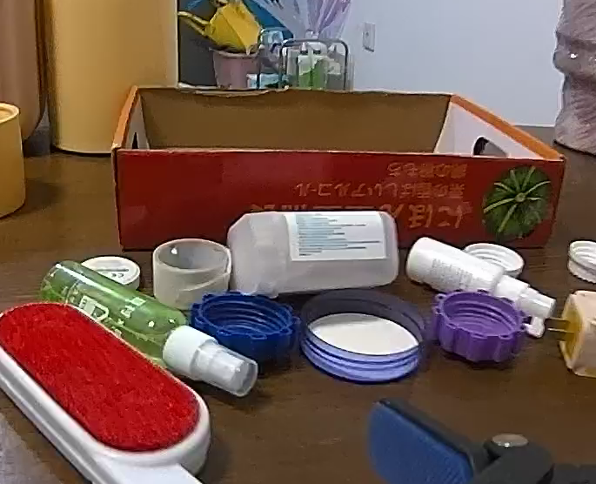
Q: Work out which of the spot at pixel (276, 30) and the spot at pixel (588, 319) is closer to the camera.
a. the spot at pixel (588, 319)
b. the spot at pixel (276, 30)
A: a
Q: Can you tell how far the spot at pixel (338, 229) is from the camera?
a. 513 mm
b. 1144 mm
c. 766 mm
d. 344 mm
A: d
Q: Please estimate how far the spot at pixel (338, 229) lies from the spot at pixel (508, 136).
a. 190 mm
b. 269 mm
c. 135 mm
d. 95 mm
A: b
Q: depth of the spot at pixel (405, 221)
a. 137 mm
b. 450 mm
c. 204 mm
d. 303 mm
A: b
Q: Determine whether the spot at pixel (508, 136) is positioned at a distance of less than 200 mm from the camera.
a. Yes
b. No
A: b
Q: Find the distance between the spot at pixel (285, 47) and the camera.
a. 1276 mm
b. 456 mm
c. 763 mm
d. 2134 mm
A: d
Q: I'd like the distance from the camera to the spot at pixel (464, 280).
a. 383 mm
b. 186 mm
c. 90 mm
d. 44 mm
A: a
